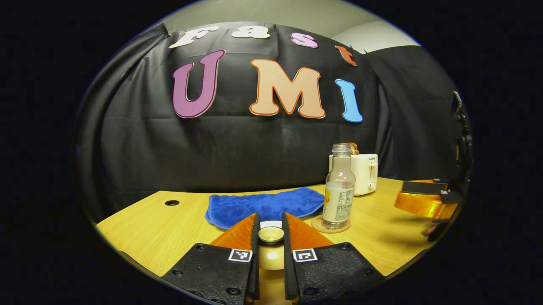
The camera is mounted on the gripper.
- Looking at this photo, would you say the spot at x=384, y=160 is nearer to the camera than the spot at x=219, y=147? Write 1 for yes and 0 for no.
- 0
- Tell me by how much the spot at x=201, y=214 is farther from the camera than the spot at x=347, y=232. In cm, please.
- I'd say 10.3 centimetres.
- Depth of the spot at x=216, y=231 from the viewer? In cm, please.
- 22.2 centimetres, roughly.
